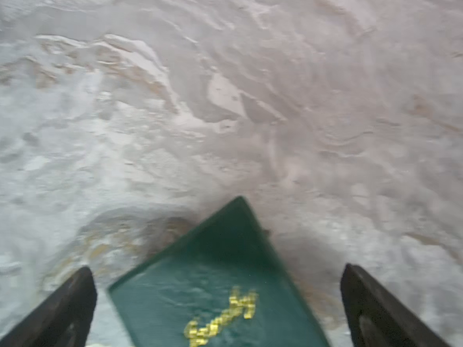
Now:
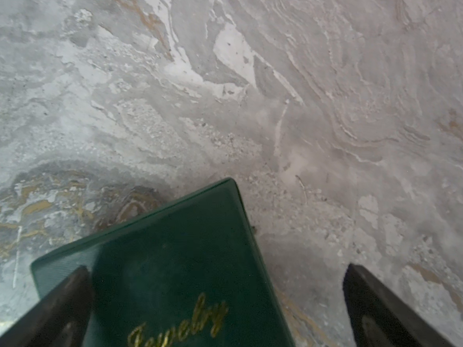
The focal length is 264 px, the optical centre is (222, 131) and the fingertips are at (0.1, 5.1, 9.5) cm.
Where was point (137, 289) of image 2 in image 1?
[185, 294]
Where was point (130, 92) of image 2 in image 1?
[150, 145]
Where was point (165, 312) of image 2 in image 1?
[209, 306]
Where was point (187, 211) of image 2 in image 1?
[211, 229]
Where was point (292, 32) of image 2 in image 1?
[266, 66]
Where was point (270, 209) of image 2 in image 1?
[277, 213]
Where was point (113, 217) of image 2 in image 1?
[156, 246]
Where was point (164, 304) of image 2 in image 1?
[207, 301]
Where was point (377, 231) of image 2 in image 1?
[372, 212]
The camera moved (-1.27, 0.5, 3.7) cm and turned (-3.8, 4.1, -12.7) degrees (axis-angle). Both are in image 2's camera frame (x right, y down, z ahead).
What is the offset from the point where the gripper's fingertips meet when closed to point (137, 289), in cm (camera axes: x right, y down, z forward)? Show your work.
Same point in image 1: (185, 294)
Lens distortion: small, but non-square pixels can throw off triangulation
Estimated depth ≈ 10.2 cm
Right of the camera ≈ -3.3 cm
Down from the camera ≈ 5.7 cm
Offset = (right, down, depth) - fingertips = (-3.3, 5.7, 10.2) - (0.1, 5.1, 9.5) = (-3.4, 0.6, 0.7) cm
Between the fingers? maybe
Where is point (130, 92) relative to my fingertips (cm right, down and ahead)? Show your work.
Same point in image 1: (150, 145)
Lens distortion: small, but non-square pixels can throw off triangulation
Estimated depth ≈ 14.9 cm
Right of the camera = (x - centre x) · depth / focal length = (130 - 222) · 14.9 / 264 = -5.2 cm
Down from the camera = (y - centre y) · depth / focal length = (92 - 131) · 14.9 / 264 = -2.2 cm
Offset = (right, down, depth) - fingertips = (-5.2, -2.2, 14.9) - (0.1, 5.1, 9.5) = (-5.3, -7.3, 5.4) cm
Between the fingers? no
